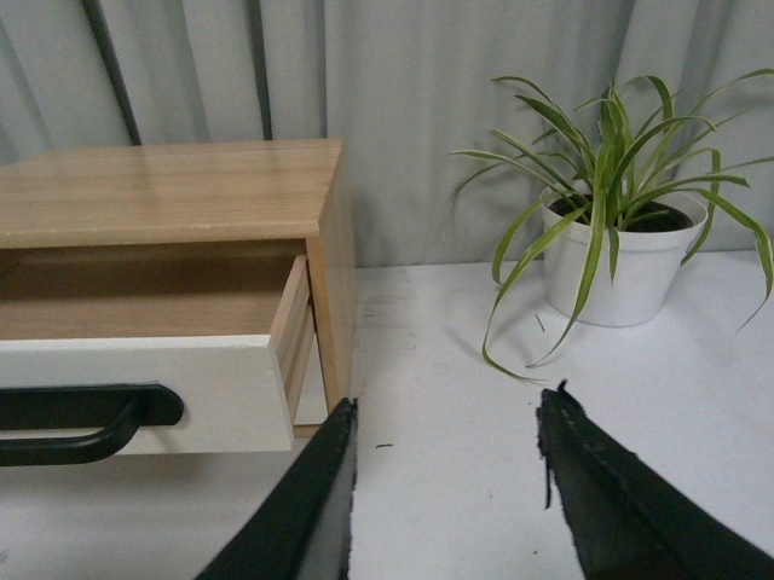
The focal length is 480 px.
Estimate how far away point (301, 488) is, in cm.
7.3
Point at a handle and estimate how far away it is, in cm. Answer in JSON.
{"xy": [39, 407], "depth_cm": 24.6}
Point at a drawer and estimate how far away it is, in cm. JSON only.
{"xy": [206, 320], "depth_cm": 37.3}
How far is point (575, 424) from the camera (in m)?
0.085
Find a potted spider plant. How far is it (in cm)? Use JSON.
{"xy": [643, 216], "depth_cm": 56.0}
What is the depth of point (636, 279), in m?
0.525
